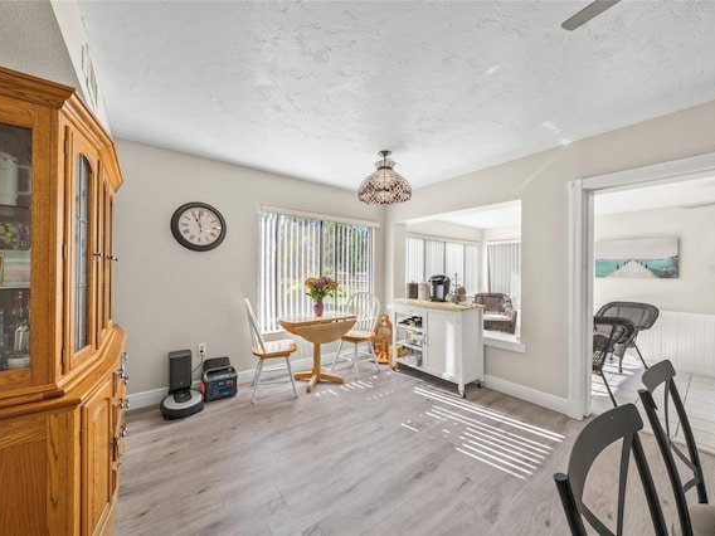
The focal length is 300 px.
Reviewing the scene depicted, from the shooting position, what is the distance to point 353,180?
3.70 metres

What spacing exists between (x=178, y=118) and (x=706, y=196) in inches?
220

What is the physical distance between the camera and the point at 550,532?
1453 millimetres

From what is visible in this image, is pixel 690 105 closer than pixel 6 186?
No

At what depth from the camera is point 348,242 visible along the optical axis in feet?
13.7

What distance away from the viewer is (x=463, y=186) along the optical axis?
137 inches

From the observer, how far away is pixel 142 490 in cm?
168

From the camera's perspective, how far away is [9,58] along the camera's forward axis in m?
1.16

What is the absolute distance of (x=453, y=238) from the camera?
5803mm

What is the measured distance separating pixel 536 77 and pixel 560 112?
0.55 m

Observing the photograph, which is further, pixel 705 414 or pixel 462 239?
pixel 462 239

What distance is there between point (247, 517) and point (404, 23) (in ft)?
8.23

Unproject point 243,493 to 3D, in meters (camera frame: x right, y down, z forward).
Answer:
(-0.64, 1.26, 1.68)

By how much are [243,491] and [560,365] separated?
8.64 ft

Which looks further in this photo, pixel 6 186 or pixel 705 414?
pixel 705 414

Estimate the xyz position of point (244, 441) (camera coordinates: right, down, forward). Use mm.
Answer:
(-822, 1256, 2177)

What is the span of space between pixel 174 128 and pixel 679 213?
6.05m

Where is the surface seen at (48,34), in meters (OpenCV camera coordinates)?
(-1.19, -0.90, 1.13)

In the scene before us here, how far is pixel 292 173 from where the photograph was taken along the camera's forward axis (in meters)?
3.43

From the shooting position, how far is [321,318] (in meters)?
3.21

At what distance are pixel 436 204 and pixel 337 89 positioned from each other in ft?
7.28

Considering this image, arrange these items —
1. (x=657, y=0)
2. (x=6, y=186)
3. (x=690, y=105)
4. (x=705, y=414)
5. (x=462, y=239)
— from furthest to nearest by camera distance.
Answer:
(x=462, y=239)
(x=705, y=414)
(x=690, y=105)
(x=657, y=0)
(x=6, y=186)

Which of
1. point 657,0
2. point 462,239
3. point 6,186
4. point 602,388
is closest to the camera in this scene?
point 6,186
